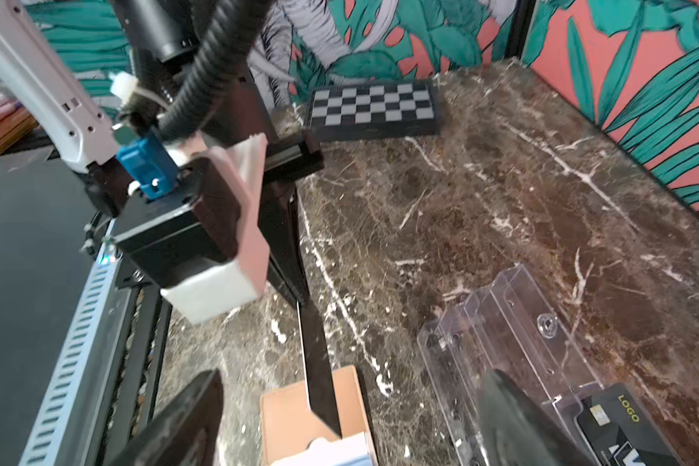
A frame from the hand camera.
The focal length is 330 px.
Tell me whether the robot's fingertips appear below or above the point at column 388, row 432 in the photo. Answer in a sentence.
In the photo, the robot's fingertips are above the point at column 388, row 432.
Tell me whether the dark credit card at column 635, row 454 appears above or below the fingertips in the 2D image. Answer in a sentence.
In the 2D image, the dark credit card at column 635, row 454 is below the fingertips.
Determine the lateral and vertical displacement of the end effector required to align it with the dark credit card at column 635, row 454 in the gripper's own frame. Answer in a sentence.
Move 0.193 m right and 0.156 m down.
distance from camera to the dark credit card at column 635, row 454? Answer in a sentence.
It's 0.222 m away.
